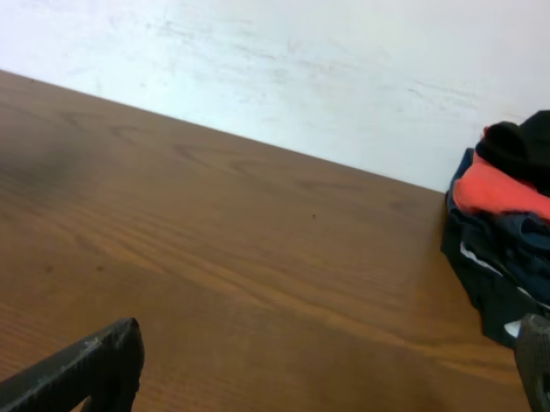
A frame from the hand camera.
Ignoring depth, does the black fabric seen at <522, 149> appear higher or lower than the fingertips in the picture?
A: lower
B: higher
B
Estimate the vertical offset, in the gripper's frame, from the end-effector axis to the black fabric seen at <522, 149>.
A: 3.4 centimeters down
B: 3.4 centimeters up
A
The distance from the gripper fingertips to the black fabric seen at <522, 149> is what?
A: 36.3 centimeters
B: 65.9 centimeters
A
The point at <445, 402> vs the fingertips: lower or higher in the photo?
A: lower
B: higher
A
